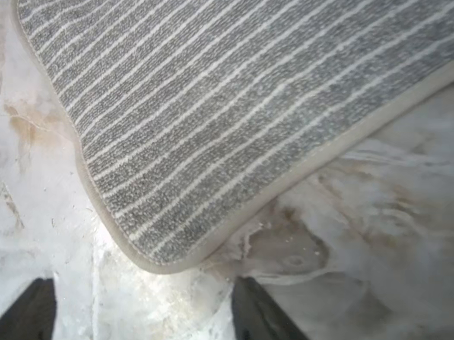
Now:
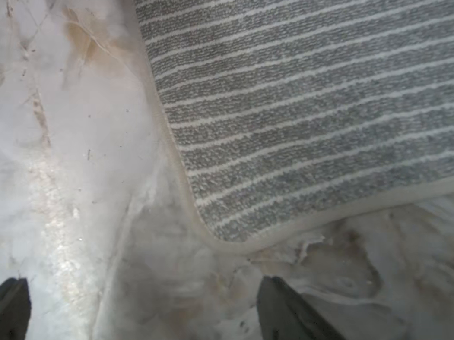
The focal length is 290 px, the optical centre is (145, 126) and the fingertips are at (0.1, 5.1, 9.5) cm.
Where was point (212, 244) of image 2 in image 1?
[158, 269]
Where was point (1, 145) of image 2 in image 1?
out of view
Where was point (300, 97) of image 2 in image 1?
[201, 101]
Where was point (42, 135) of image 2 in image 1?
[17, 220]
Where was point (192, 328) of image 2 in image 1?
out of view
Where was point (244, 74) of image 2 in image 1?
[147, 103]
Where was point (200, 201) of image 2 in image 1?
[132, 236]
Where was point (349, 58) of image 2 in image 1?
[234, 44]
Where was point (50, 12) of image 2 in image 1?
out of view
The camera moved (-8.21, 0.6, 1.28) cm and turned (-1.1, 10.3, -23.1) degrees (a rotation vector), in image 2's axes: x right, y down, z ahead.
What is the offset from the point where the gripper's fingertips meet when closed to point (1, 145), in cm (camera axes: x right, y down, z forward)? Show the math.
Same point in image 1: out of view, so can't triangulate
Estimated depth: about 17.4 cm
Right of the camera = (x - centre x) * depth / focal length = (1 - 145) * 17.4 / 290 = -8.6 cm
Down from the camera = (y - centre y) * depth / focal length = (145 - 126) * 17.4 / 290 = 1.1 cm
Offset = (right, down, depth) - fingertips = (-8.6, 1.1, 17.4) - (0.1, 5.1, 9.5) = (-8.7, -4.0, 7.9) cm
Between the fingers? no
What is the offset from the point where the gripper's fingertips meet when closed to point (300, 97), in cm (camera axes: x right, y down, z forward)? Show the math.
Same point in image 1: (201, 101)
Lens distortion: small
Corrected for the turn = (201, 101) rotated by (1.1, -10.3, 23.1) degrees = (156, 109)
Shift in x = 156 - 300 = -144 px
Pixels from centre = 156 - 145 = 11 px
Depth = (focal length * move right - pixels from centre * move ahead) / shift = (290 * (-8.21) - 11 * 1.28) / (-144) = (-2380.9 - 14.08) / (-144) = -2394.98 / (-144) = 16.6 cm
Right of the camera: about 8.9 cm
Down from the camera: about -1.5 cm
Offset = (right, down, depth) - fingertips = (8.9, -1.5, 16.6) - (0.1, 5.1, 9.5) = (8.8, -6.6, 7.1) cm
Between the fingers? no
